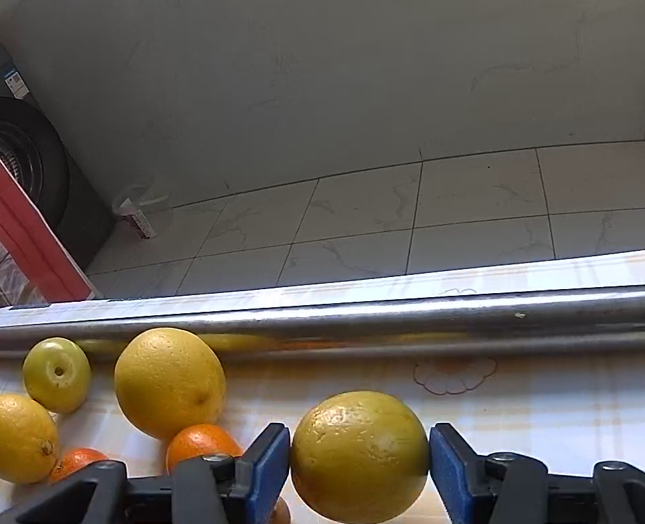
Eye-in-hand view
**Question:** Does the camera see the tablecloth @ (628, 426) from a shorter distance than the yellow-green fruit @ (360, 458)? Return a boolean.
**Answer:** false

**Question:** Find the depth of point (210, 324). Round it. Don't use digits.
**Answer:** twenty-six centimetres

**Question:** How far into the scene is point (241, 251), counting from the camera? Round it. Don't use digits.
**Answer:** one hundred twenty-eight centimetres

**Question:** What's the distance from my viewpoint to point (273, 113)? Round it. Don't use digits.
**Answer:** one hundred twenty-nine centimetres

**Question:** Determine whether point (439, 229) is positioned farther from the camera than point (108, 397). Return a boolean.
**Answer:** true

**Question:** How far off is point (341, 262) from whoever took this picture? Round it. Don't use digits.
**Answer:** one hundred eleven centimetres

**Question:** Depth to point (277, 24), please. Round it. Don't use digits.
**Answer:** one hundred eleven centimetres

